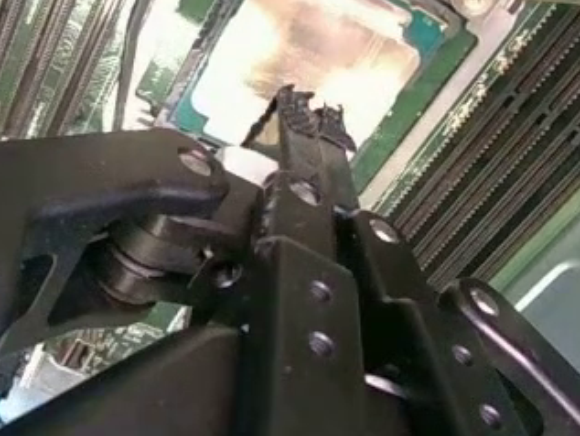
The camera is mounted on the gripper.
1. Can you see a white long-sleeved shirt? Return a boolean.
False
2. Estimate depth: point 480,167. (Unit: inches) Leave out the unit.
7.6
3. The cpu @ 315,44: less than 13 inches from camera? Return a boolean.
True
